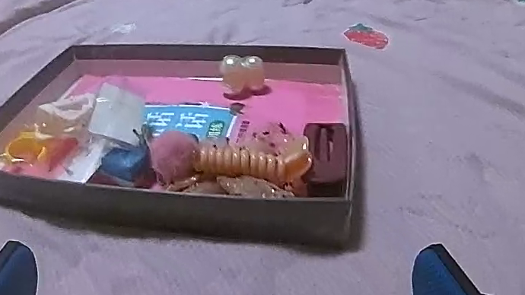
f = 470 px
Prompt: Check this for me: is the pink pom-pom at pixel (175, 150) narrower than 3 inches?
Response: Yes.

Prompt: The shallow dark box at pixel (323, 222) stays put; if you carried the pink pom-pom there, would you move it right or left across the image?
Response: Right.

Prompt: Tell me whether the pink pom-pom needs to go down or up in the image to reach the shallow dark box at pixel (323, 222).
Response: Down.

